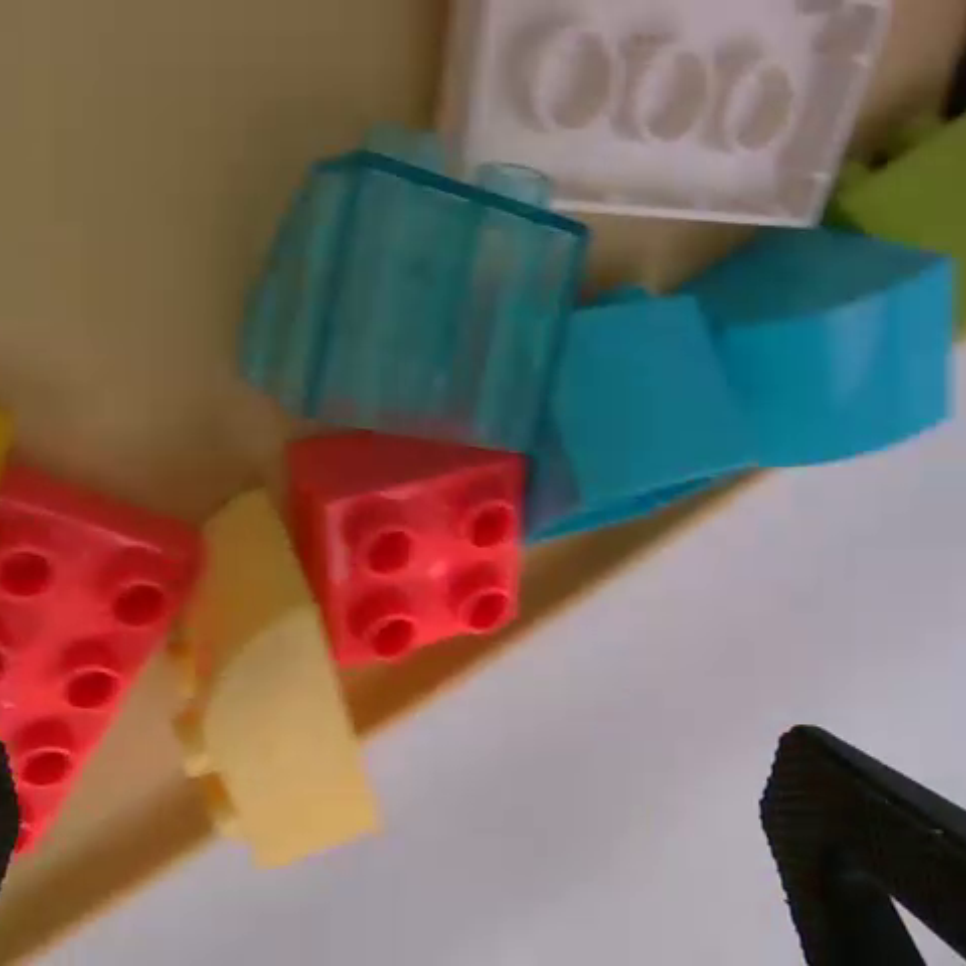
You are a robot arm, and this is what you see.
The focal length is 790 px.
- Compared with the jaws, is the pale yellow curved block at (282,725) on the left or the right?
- Left
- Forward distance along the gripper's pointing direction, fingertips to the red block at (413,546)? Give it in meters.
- 0.03 metres
